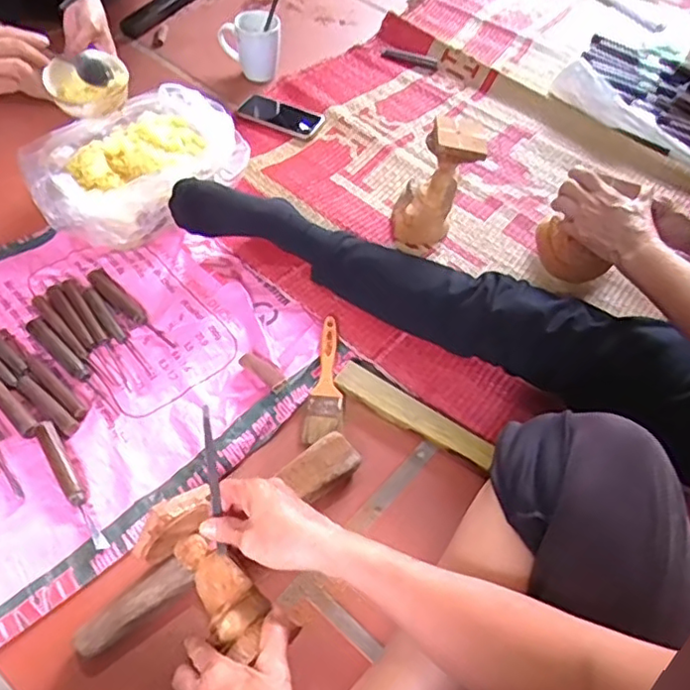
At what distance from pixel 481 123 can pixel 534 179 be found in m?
0.177

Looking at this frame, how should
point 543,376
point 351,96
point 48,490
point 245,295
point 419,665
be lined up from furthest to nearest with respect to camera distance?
point 351,96
point 245,295
point 543,376
point 48,490
point 419,665

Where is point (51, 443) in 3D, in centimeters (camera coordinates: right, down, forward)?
(-33.0, 11.1, 69.6)

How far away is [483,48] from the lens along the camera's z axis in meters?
1.346

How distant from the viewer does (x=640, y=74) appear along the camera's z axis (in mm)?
1292

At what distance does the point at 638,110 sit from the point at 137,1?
1066mm

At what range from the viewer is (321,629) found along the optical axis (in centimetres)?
62.2

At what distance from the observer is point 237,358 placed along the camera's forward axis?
31.23 inches

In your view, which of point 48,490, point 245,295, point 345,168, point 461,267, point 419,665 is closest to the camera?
point 419,665

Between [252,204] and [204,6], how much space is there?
0.758m

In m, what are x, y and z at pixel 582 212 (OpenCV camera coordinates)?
(0.296, -0.165, 0.773)

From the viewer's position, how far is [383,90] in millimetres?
1192

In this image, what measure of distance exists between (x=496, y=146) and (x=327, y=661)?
0.903m

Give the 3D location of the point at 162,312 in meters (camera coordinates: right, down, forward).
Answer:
(-0.245, -0.043, 0.830)

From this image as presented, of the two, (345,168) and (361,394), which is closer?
(361,394)

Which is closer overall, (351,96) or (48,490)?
(48,490)

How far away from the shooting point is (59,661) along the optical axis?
0.586 m

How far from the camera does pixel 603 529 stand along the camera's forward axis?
1.631 feet

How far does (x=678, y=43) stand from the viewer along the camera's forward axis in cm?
137.2

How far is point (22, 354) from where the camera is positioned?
771 millimetres

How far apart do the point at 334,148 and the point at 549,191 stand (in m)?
0.379

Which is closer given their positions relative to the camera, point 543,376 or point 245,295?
point 543,376

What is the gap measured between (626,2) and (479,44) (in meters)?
0.552
